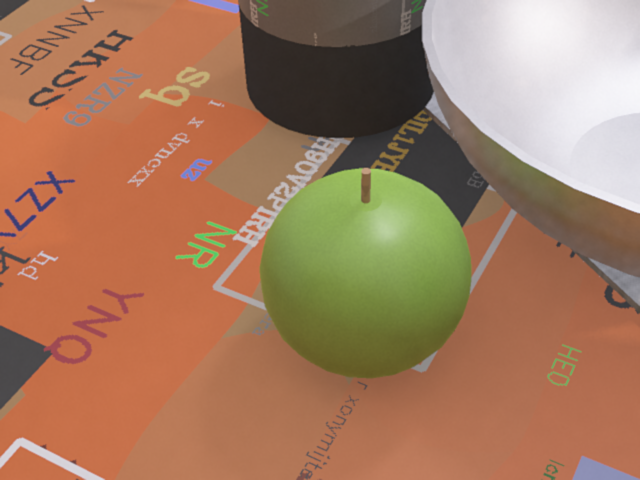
- camera range to the spot at (248, 64): 360 millimetres
- the spot at (171, 359) depth estimate: 286 millimetres
- distance camera to the spot at (614, 211): 238 millimetres
- which nearer the spot at (267, 13) or the spot at (235, 473): the spot at (235, 473)
- distance the spot at (248, 64) to the spot at (171, 359): 128 millimetres
- direct distance the spot at (267, 13)–the spot at (390, 207): 111 millimetres
- the spot at (621, 188) or the spot at (390, 207) in front: the spot at (390, 207)
